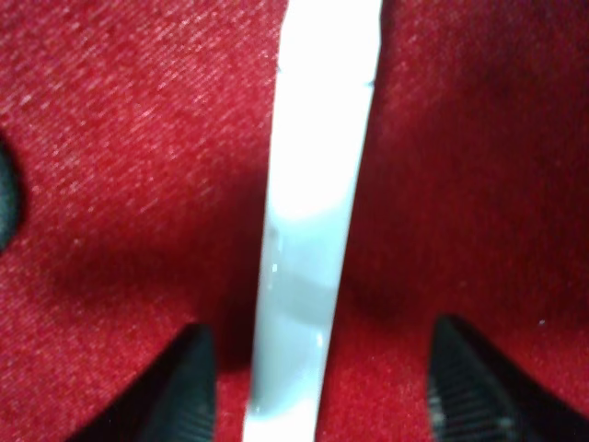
Find the distance between the surface at (378, 325) and the camera.
5.2 inches
how far apart the surface at (43, 336) and the surface at (466, 164)
4.0 inches
what depth is the surface at (466, 164) at
4.7 inches
How far back from the lens is the surface at (91, 228)?
4.6 inches
